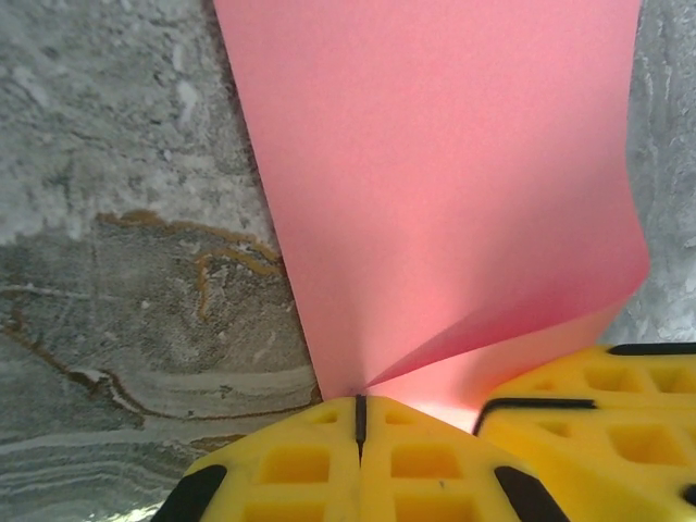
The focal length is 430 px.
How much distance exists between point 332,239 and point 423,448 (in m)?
0.038

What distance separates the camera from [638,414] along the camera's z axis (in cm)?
8.2

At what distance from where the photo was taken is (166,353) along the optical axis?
0.224 feet

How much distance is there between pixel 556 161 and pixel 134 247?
0.087 m

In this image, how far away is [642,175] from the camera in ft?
0.392

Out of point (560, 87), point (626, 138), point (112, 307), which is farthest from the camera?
point (626, 138)

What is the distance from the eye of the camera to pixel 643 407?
0.084m

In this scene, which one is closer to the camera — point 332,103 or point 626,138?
point 332,103

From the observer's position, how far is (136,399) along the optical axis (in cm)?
6.8

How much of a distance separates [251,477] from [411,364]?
45mm

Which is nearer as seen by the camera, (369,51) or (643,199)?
(369,51)

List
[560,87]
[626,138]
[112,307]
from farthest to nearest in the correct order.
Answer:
[626,138]
[560,87]
[112,307]

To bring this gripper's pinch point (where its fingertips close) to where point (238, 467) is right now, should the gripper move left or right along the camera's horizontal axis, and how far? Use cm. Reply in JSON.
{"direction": "left", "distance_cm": 1.8}

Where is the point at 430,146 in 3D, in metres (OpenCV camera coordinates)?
(0.014, -0.021, 0.079)

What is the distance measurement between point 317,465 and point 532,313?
2.55 inches

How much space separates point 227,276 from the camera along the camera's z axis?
0.226 feet

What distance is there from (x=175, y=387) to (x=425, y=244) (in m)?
0.053

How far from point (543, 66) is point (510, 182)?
2.3cm

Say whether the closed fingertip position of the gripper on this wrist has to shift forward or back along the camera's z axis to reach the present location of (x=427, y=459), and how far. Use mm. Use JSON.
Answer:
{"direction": "back", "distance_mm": 22}

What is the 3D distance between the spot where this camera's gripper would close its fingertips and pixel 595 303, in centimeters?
7.6

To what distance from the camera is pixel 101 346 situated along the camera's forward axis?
0.206ft

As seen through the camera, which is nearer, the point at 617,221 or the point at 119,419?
the point at 119,419

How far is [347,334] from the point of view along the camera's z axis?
0.085m

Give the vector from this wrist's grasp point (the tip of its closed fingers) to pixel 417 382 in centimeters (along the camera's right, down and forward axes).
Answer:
(1.3, -0.7, 0.5)

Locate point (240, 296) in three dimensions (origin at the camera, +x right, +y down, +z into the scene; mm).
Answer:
(-19, 6, 71)

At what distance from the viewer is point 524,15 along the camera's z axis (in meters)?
0.079

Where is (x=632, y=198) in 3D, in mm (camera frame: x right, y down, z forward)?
(76, -17, 116)
